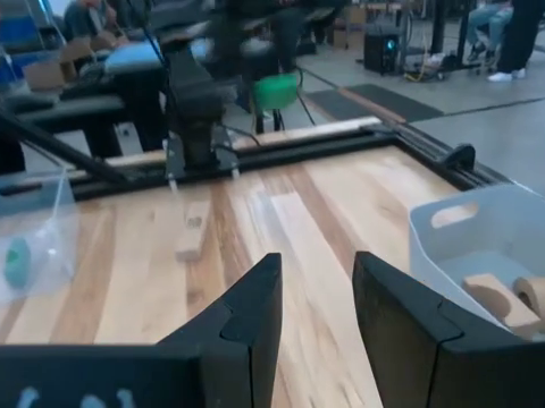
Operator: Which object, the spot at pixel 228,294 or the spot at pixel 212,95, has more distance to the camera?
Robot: spot at pixel 212,95
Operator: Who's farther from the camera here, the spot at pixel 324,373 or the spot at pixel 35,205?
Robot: spot at pixel 35,205
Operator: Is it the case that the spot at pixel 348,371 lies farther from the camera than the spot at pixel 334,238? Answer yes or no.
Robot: no
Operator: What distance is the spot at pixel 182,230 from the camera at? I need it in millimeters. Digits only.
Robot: 511
